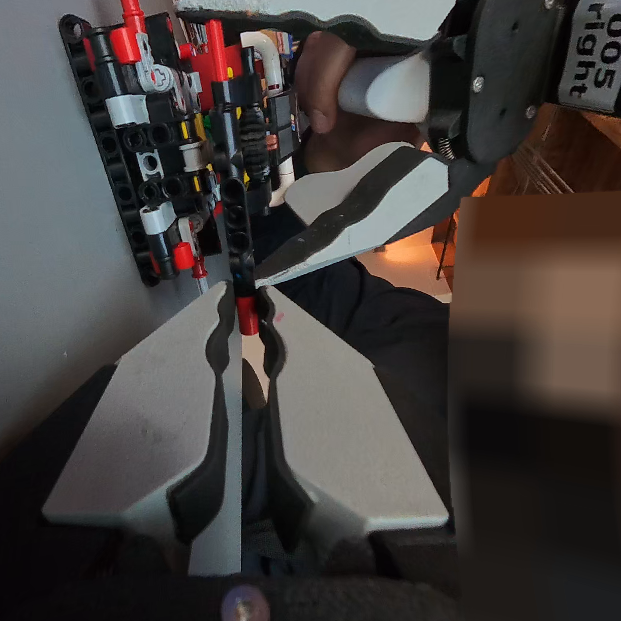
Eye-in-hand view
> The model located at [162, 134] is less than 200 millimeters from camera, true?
yep
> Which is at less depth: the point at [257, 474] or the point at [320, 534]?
the point at [320, 534]
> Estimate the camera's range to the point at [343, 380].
92 millimeters
